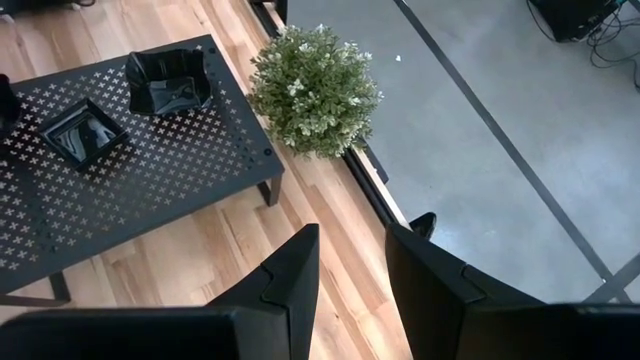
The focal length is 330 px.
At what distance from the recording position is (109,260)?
457mm

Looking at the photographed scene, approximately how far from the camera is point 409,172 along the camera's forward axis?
1591 millimetres

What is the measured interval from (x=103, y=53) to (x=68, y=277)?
1.273 ft

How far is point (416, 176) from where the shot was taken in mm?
1588

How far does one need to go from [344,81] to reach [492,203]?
1455 mm

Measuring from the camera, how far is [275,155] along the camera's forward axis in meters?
0.403

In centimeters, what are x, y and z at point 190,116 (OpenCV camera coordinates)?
(-16.8, -8.0, 40.1)

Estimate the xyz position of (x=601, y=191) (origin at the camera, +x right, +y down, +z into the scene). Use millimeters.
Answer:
(1520, 58, 1777)

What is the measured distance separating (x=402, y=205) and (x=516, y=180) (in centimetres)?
67.9

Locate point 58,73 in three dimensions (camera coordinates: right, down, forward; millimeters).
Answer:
(-325, -131, 391)

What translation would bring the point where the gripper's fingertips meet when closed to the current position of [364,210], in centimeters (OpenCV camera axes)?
(5.6, 3.3, 45.5)

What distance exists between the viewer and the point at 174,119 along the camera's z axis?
396 mm

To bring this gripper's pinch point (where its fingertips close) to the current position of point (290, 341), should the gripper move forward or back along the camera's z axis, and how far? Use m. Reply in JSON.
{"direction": "back", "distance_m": 0.048}

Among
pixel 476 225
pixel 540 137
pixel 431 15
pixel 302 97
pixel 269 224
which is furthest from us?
pixel 431 15

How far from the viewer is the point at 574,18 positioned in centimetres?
211.0

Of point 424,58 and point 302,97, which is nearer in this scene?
point 302,97

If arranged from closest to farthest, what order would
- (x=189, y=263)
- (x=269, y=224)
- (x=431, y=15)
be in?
(x=189, y=263), (x=269, y=224), (x=431, y=15)

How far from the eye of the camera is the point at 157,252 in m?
0.474

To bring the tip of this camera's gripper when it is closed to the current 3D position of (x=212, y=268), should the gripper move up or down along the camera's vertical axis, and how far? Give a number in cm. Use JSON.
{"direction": "down", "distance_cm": 11.1}

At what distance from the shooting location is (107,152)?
14.08 inches

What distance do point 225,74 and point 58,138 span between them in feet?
0.659

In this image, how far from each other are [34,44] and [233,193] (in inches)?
19.66

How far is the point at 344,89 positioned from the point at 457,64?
1.814m

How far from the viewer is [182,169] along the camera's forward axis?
37.4 centimetres

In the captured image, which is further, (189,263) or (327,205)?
(327,205)

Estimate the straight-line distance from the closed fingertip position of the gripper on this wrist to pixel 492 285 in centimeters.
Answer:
5.0
